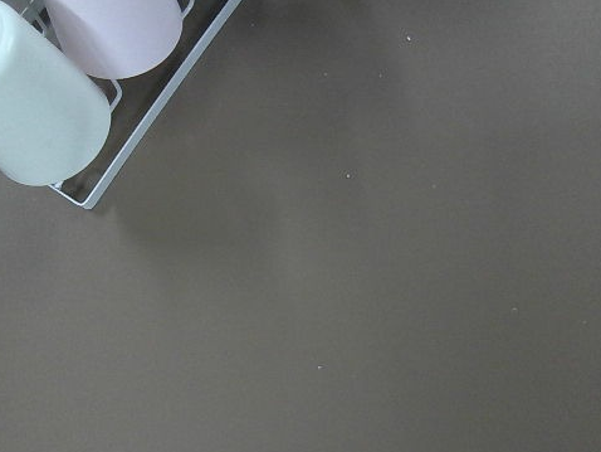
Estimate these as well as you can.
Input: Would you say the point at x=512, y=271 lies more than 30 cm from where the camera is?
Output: Yep
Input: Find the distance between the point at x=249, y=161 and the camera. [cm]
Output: 37.9 cm
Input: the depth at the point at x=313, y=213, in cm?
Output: 37.1 cm
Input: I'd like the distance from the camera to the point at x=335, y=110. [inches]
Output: 15.1 in
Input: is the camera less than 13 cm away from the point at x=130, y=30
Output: Nope
